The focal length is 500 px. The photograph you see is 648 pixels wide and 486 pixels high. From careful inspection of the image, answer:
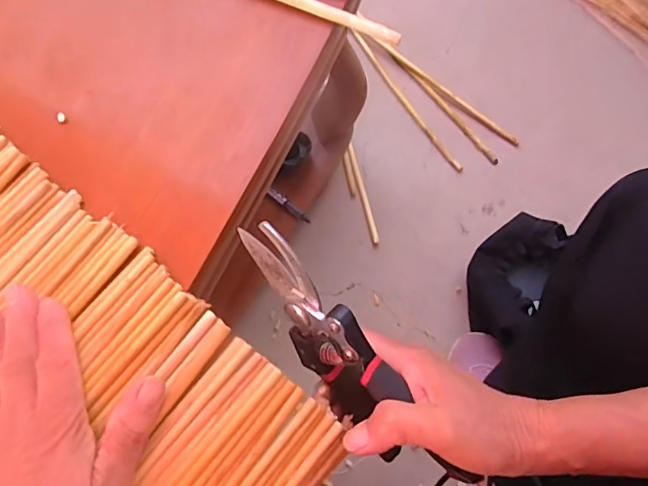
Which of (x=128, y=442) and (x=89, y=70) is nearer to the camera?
(x=128, y=442)

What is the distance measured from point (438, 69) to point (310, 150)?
31.4cm

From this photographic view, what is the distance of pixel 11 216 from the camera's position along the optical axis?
355 mm

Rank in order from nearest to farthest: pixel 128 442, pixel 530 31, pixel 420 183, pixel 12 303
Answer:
pixel 128 442, pixel 12 303, pixel 420 183, pixel 530 31

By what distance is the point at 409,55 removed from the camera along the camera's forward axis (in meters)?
0.86

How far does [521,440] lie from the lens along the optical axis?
283 mm

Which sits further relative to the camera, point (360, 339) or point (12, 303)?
point (12, 303)

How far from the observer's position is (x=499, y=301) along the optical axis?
625 mm

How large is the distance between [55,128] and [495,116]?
0.67 m

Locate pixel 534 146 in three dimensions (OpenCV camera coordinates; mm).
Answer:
(352, -162, 812)

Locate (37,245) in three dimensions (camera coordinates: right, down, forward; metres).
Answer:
(-0.191, 0.001, 0.348)

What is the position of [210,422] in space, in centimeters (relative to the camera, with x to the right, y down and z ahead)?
(-6.7, 10.7, 30.4)

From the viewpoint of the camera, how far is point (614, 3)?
0.88 meters

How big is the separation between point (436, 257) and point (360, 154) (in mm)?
200

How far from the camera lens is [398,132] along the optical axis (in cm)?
79.1

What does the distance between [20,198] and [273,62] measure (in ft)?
0.67

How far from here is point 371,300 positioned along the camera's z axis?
71.3 centimetres

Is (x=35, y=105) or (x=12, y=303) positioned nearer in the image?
(x=12, y=303)

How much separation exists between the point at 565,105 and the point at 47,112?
796mm

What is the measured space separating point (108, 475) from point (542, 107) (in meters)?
0.82

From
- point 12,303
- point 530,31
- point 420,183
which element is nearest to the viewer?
point 12,303

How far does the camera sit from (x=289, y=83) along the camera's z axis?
38.0 cm

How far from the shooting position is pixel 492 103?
819 mm
